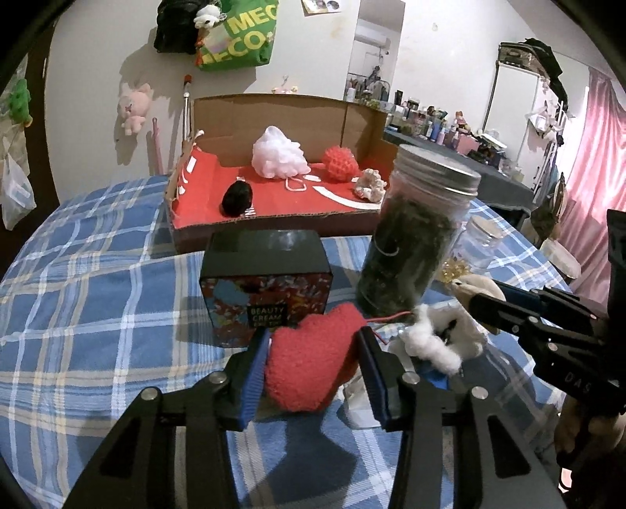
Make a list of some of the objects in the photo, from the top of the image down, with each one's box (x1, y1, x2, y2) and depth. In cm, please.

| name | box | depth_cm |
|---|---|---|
| red cardboard box | [165, 94, 397, 253] | 34.1 |
| glass jar | [413, 112, 426, 137] | 103.5 |
| glass jar | [357, 145, 480, 316] | 11.8 |
| red pom-pom ball | [322, 146, 361, 182] | 36.6 |
| glass jar | [437, 216, 504, 283] | 18.7 |
| white fluffy scrunchie | [400, 301, 488, 375] | 14.0 |

